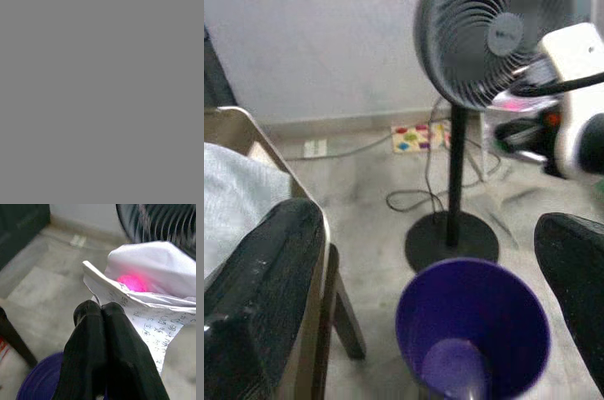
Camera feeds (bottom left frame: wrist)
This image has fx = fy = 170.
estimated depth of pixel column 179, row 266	105 millimeters
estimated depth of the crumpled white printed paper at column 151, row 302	109 millimeters
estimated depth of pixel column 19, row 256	993 millimeters
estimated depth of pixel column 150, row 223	282 millimeters
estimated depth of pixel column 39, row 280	911 millimeters
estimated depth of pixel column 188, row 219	265 millimeters
